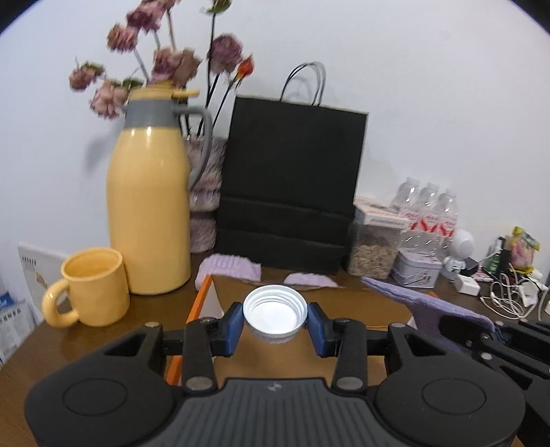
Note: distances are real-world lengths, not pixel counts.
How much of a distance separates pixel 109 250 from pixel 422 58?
771 mm

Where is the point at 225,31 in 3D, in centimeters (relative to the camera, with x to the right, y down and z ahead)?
(-11.6, -50.0, 42.1)

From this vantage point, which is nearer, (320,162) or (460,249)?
(320,162)

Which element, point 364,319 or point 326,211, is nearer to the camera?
point 364,319

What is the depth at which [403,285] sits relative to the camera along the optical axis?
0.493 metres

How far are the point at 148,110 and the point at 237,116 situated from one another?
178 millimetres

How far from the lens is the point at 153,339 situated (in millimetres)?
83

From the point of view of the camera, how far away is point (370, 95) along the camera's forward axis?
1.554 ft

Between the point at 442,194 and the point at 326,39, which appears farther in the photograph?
the point at 442,194

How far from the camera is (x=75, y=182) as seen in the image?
56.9 cm

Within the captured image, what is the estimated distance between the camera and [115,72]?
1.473 feet

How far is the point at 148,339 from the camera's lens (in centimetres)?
8.1

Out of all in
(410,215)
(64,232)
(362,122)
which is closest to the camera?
(362,122)

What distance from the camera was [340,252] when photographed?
1.605ft

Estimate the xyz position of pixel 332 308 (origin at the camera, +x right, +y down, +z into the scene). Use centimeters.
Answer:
(7.9, 8.2, 33.9)

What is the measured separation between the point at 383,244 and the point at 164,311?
16.27 inches

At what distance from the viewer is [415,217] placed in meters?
0.526

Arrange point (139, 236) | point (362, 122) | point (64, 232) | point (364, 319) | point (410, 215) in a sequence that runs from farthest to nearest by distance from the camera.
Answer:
point (64, 232), point (410, 215), point (362, 122), point (364, 319), point (139, 236)

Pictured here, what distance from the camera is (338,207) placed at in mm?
462

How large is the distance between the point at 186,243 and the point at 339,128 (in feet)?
1.080

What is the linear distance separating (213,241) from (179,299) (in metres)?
0.184

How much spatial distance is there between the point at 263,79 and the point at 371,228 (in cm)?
39.2

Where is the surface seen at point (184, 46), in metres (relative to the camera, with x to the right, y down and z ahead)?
(-0.214, -0.474, 0.433)
